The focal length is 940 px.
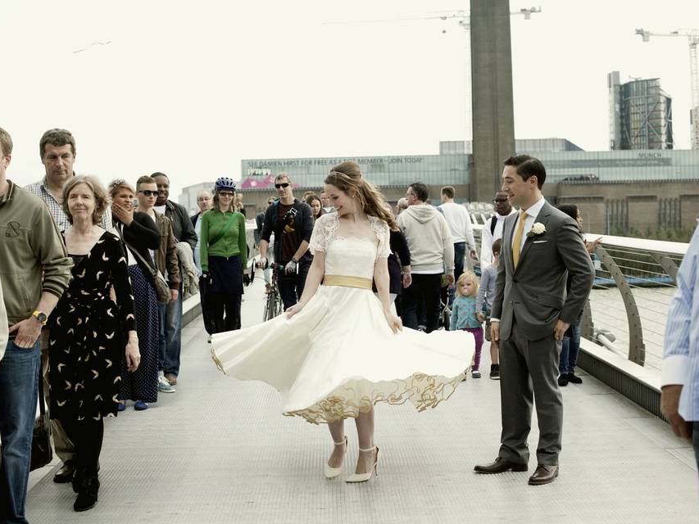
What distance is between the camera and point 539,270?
5459 millimetres

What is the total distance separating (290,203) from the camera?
1037cm

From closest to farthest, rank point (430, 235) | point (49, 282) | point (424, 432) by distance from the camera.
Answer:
point (49, 282), point (424, 432), point (430, 235)

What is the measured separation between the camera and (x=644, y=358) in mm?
8177

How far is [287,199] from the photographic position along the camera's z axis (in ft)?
34.0

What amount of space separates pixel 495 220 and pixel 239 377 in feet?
20.7

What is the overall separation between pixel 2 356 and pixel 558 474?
3.29 meters

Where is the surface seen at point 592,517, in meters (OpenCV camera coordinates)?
(1.23, 1.29, 4.78)

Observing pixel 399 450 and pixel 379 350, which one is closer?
pixel 379 350

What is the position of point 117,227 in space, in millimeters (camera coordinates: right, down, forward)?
(-1812, -272, 7367)

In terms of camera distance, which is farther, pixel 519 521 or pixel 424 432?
pixel 424 432

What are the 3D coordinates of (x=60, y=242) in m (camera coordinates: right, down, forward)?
(-1.40, -0.09, 4.56)

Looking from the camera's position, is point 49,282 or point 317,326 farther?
point 317,326

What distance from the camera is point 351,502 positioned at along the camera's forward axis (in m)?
5.14

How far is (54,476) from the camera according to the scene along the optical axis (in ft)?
18.6

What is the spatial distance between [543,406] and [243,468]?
188 centimetres

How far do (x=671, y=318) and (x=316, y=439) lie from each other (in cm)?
444

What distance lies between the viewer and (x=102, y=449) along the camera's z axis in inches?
253

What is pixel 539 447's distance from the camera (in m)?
5.50

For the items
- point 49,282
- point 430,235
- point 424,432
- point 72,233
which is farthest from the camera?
point 430,235

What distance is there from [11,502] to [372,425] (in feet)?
6.84

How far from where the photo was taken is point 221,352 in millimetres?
5662

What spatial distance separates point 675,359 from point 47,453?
4.20 metres
